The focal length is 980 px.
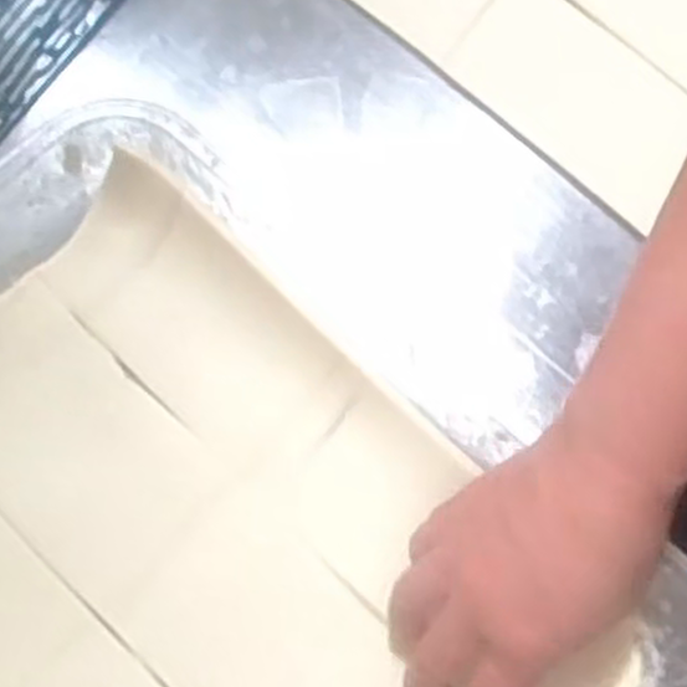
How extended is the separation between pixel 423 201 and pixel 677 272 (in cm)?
20.9

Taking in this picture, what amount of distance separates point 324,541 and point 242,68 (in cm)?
25.8

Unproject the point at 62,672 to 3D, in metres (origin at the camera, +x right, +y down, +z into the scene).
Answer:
(-0.120, 0.140, 0.433)

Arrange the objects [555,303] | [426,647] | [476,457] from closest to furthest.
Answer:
[426,647], [476,457], [555,303]

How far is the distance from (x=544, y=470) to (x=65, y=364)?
9.57 inches

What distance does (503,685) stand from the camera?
1.246ft

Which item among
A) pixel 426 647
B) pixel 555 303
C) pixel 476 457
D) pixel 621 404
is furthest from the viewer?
pixel 555 303

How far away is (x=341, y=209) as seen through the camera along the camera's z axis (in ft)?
1.66

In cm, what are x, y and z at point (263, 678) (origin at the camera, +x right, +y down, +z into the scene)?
(-3.4, 14.7, 44.0)

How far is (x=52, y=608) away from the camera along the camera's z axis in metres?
0.44

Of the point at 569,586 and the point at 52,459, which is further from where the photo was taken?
the point at 52,459

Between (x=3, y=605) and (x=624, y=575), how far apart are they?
0.27 meters

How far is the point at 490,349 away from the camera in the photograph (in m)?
0.49

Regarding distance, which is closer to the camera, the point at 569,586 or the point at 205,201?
the point at 569,586

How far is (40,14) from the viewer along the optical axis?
1.786 ft

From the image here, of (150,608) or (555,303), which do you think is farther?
(555,303)

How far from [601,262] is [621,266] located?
0.01 m

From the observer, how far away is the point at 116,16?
21.15 inches

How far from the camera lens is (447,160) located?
0.52 m

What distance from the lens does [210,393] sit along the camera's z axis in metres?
0.48

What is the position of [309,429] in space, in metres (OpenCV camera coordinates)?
(-0.016, 0.040, 0.469)

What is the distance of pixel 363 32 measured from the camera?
0.54m

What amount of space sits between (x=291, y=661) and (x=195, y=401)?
0.13m
